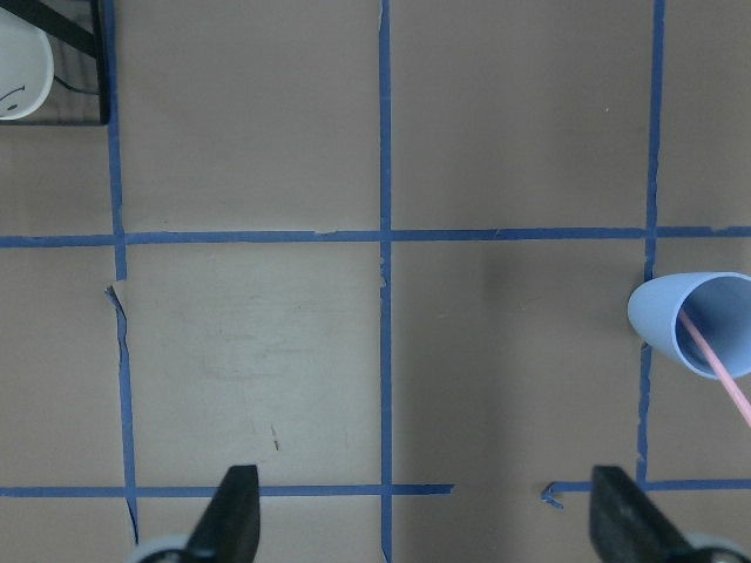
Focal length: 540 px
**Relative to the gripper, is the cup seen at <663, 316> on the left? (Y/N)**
N

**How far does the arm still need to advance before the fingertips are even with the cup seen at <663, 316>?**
about 26.1 centimetres

